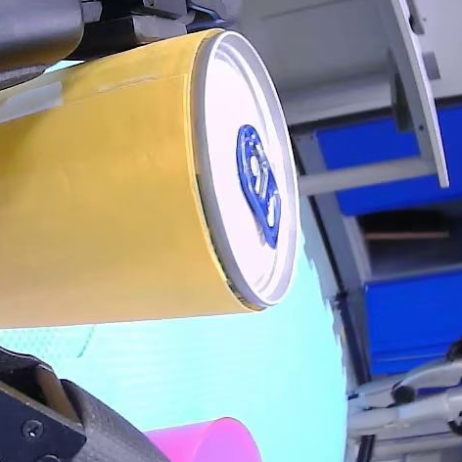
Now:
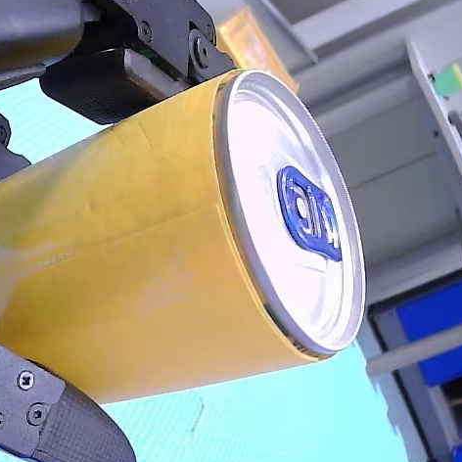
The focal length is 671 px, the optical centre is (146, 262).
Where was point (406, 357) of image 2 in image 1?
[324, 184]
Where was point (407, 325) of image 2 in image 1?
[327, 152]
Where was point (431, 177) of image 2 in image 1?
[364, 17]
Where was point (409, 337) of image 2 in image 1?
[328, 164]
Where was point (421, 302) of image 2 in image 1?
[342, 132]
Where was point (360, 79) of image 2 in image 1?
out of view
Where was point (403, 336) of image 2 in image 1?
[322, 162]
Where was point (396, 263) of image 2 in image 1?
[320, 90]
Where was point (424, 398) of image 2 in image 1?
[338, 227]
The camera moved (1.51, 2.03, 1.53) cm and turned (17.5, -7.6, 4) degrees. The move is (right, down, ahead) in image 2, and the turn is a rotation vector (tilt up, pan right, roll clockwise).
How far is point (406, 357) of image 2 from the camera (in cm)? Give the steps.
Same point in image 1: (324, 184)
Lens distortion: too large to triangulate
Depth: about 174.3 cm
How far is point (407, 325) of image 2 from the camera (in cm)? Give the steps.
Same point in image 1: (327, 152)
Lens distortion: too large to triangulate
Depth: about 252.0 cm
